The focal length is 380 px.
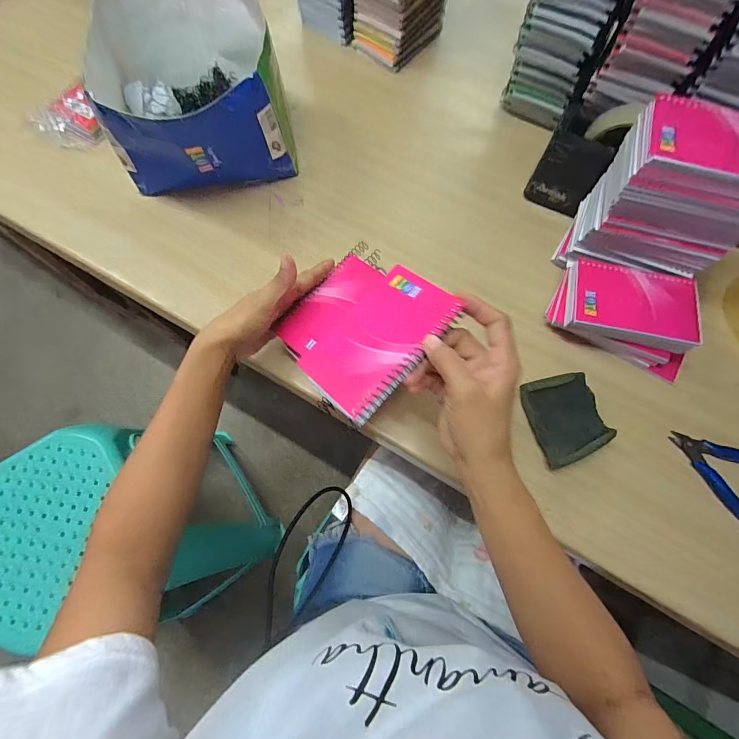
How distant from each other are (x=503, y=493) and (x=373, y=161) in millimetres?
492

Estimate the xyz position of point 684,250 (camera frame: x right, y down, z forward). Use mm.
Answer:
(341, -129, 407)

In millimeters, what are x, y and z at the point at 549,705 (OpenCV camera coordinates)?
(101, 190, 212)

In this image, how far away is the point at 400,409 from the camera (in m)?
0.43

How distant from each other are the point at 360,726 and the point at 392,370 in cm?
21.1

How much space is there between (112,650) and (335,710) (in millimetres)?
134

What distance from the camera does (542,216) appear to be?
521 mm

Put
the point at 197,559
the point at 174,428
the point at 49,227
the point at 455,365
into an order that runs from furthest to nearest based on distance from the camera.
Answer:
the point at 197,559
the point at 49,227
the point at 174,428
the point at 455,365

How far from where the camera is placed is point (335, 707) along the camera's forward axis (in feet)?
0.63

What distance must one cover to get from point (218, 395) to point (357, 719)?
270 millimetres

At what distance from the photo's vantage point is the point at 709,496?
40.8cm

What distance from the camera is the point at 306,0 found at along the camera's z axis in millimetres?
619

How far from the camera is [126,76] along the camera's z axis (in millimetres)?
520

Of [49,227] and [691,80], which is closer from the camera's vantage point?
[691,80]

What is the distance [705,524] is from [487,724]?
1.199 feet

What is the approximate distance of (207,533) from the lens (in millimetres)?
1196

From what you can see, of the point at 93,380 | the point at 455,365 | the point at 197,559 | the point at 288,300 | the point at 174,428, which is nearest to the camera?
the point at 455,365

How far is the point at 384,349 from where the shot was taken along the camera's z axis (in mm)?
308

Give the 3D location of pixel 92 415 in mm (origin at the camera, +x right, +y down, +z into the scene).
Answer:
(-1014, 169, 1377)

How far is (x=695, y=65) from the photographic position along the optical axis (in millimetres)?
427

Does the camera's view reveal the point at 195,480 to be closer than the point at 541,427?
Yes

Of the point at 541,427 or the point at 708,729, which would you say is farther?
the point at 708,729

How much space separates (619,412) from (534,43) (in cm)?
48.7
